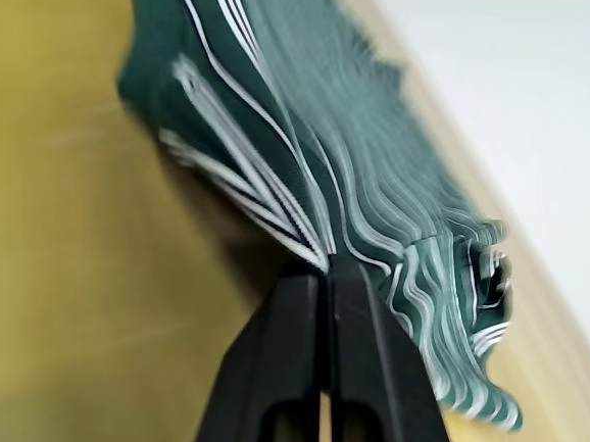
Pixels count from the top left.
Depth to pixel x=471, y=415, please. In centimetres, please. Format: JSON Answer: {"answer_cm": 20.6}
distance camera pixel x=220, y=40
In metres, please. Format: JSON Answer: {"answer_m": 0.152}
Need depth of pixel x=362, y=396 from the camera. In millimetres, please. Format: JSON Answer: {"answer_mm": 61}
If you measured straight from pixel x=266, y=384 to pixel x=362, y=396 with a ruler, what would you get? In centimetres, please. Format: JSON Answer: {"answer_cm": 2.0}
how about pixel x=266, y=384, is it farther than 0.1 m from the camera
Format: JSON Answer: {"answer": false}
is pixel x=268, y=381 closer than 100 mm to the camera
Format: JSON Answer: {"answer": true}
